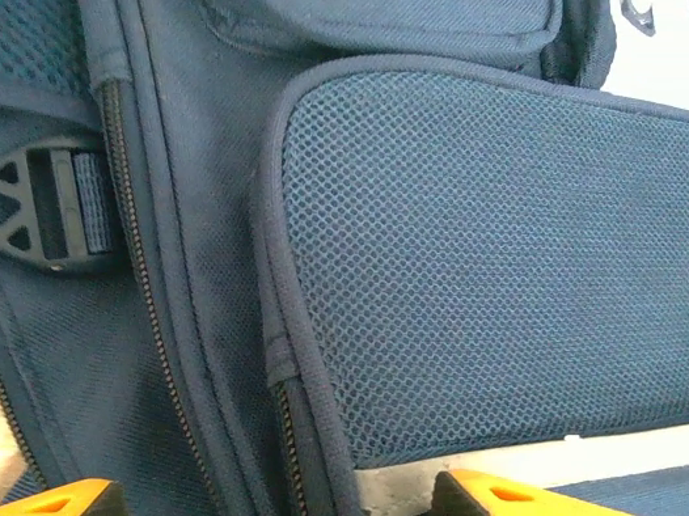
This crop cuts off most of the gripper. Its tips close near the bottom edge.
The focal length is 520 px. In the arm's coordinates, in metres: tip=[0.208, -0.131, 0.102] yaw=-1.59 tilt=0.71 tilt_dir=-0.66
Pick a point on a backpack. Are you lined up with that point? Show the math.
Backpack: at (299, 258)
Going straight down, the gripper lands at: (249, 487)
Offset right in the picture ≈ 0.004 m
Offset up in the picture ≈ 0.046 m
Picture right, in the arm's axes = (cos(yaw), sin(yaw)) = (cos(-1.59), sin(-1.59)) = (-0.019, -1.000)
Picture up, in the arm's axes = (-sin(yaw), cos(yaw)) = (1.000, -0.019)
Move = offset right · picture right + offset up · picture up = 0.004 · (-0.019, -1.000) + 0.046 · (1.000, -0.019) = (0.046, -0.005) m
Target = tip + move = (0.208, -0.131) + (0.046, -0.005) = (0.254, -0.136) m
Length of the move = √(0.046² + (-0.005)²) = 0.046 m
Lined up (within 0.02 m)? 0.046 ≥ 0.02, so no
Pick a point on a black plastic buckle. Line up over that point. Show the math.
Black plastic buckle: at (46, 210)
Going straight down, the gripper lands at: (249, 487)
Offset right in the picture ≈ -0.039 m
Offset up in the picture ≈ 0.063 m
Picture right, in the arm's axes = (cos(yaw), sin(yaw)) = (cos(-1.59), sin(-1.59)) = (-0.019, -1.000)
Picture up, in the arm's axes = (-sin(yaw), cos(yaw)) = (1.000, -0.019)
Move = offset right · picture right + offset up · picture up = -0.039 · (-0.019, -1.000) + 0.063 · (1.000, -0.019) = (0.064, 0.038) m
Target = tip + move = (0.208, -0.131) + (0.064, 0.038) = (0.272, -0.093) m
Length of the move = √(0.064² + 0.038²) = 0.074 m
Lined up to begin with (within 0.02 m)? 0.074 ≥ 0.02, so no
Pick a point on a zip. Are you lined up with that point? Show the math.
Zip: at (110, 92)
Going straight down, the gripper lands at: (249, 487)
Offset right in the picture ≈ -0.029 m
Offset up in the picture ≈ 0.085 m
Picture right, in the arm's axes = (cos(yaw), sin(yaw)) = (cos(-1.59), sin(-1.59)) = (-0.019, -1.000)
Picture up, in the arm's axes = (-sin(yaw), cos(yaw)) = (1.000, -0.019)
Move = offset right · picture right + offset up · picture up = -0.029 · (-0.019, -1.000) + 0.085 · (1.000, -0.019) = (0.086, 0.027) m
Target = tip + move = (0.208, -0.131) + (0.086, 0.027) = (0.294, -0.104) m
Length of the move = √(0.086² + 0.027²) = 0.090 m
Lined up (within 0.02 m)? 0.090 ≥ 0.02, so no
